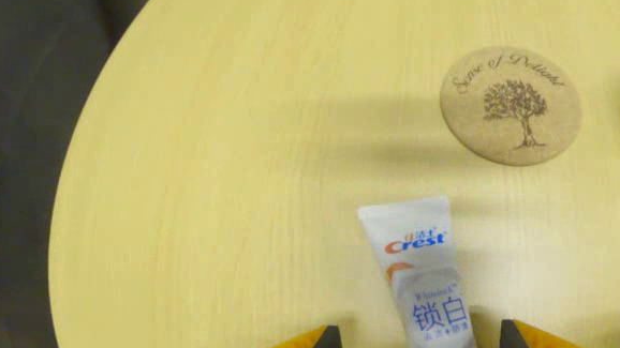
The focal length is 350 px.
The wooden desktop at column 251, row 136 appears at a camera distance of 23 cm.
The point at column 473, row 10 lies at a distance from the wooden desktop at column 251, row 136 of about 19 cm.
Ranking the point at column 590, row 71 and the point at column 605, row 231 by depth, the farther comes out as the point at column 590, row 71.
